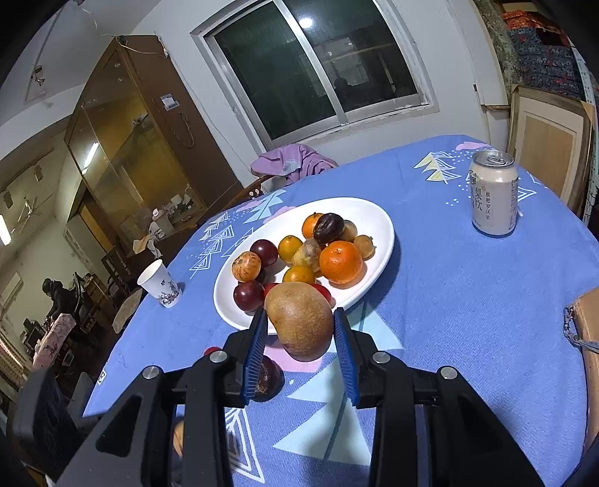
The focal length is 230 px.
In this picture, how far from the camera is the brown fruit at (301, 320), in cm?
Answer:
Depth: 10.6 cm.
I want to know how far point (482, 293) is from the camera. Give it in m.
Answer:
I'd estimate 0.169 m.
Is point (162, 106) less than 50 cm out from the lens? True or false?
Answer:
False.
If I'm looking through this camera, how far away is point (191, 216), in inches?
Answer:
Looks like 49.4 in.
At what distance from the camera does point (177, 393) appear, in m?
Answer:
I'd say 0.062 m.
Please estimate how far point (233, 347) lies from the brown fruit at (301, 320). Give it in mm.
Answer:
They're about 35 mm apart.
